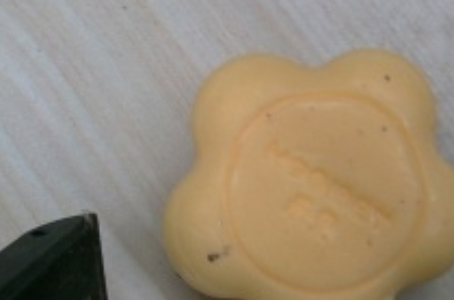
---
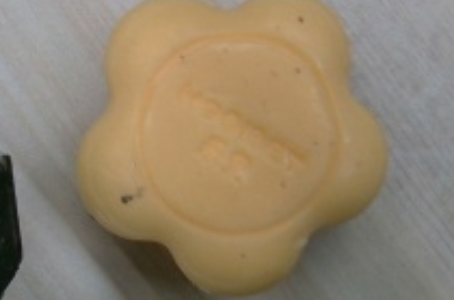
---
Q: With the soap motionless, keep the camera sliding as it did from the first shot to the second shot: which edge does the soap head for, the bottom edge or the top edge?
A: the top edge
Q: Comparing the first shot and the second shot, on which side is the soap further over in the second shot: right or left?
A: left
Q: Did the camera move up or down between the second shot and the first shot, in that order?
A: up
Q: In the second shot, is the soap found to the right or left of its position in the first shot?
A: left
